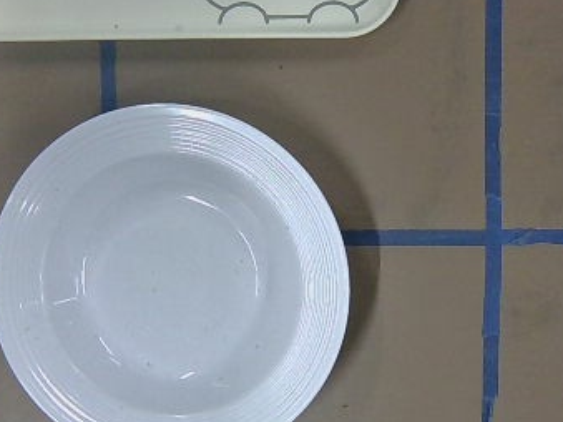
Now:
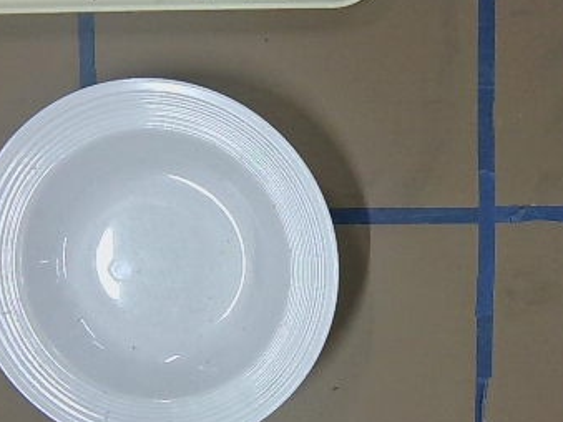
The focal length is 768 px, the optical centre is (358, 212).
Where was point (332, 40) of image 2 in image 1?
[345, 68]
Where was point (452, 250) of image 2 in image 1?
[459, 271]
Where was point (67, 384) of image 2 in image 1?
[84, 400]
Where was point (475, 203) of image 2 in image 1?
[482, 226]
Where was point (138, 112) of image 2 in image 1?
[157, 136]
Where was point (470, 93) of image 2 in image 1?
[478, 120]
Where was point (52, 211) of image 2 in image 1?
[72, 231]
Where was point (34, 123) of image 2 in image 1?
[57, 146]
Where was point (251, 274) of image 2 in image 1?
[264, 294]
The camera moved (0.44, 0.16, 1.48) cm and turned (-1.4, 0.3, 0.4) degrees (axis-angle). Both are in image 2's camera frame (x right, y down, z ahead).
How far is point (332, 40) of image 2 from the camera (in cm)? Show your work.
Same point in image 1: (345, 68)
Lens distortion: small
Without the rotation = (345, 68) rotated by (1.4, -0.3, -0.4) degrees = (340, 49)
Disparity in y = 49 − 40 = 9 px, too small to triangulate
Estimated depth ≈ 46.3 cm
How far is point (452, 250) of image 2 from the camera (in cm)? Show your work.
Same point in image 1: (459, 271)
Lens distortion: small
Without the rotation = (459, 271) rotated by (1.4, -0.3, -0.4) degrees = (455, 251)
Disparity in x = 455 − 452 = 3 px, too small to triangulate
Estimated depth ≈ 47.2 cm
